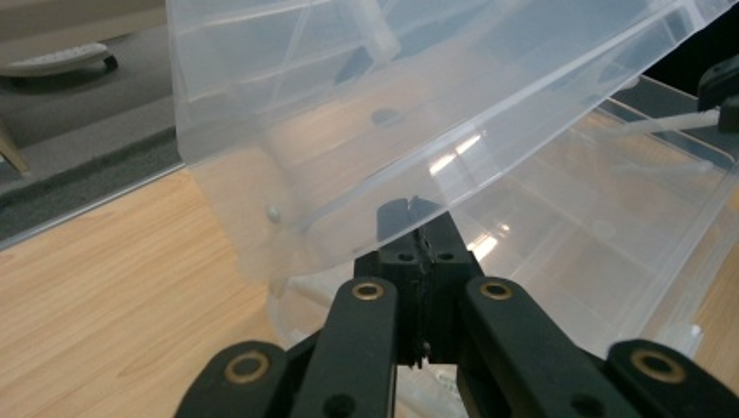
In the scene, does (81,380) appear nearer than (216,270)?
Yes

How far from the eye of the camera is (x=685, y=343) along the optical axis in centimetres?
31.3

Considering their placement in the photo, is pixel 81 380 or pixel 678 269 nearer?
pixel 81 380

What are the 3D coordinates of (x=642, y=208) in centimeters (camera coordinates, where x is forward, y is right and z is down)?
(41.4, 30.1, -0.1)

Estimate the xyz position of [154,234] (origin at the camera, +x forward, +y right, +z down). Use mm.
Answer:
(367, -210, 24)

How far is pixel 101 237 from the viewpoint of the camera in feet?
1.183

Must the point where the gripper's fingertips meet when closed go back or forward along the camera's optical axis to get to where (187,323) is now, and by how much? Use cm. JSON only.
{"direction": "forward", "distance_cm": 19.7}

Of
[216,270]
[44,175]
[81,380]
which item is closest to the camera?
[81,380]

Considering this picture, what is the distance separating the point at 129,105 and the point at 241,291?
1.426 meters

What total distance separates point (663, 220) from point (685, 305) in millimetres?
103

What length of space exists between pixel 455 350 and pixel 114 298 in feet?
1.116

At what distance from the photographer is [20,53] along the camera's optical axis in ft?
3.341

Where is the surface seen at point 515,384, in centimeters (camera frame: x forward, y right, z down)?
(5.4, 2.1, 2.5)

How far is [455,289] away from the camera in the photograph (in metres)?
0.081

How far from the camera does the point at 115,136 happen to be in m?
1.306

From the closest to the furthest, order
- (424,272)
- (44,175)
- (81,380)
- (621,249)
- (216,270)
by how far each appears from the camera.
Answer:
(424,272), (81,380), (216,270), (621,249), (44,175)

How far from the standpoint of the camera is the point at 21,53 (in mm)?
1023

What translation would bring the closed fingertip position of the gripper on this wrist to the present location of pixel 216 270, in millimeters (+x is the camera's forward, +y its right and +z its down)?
(231, -149, 49)

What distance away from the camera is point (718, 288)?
0.361m

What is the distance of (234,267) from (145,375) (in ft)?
0.350

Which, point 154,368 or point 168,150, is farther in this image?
point 168,150

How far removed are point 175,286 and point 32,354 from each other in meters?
0.106

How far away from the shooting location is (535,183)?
41.9 centimetres

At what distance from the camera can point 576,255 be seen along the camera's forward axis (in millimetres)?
369

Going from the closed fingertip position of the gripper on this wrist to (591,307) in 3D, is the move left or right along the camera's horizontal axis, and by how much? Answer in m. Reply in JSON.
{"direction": "right", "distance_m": 0.188}

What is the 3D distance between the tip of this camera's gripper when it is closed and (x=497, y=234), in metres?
0.287

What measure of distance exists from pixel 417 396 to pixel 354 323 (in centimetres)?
24.8
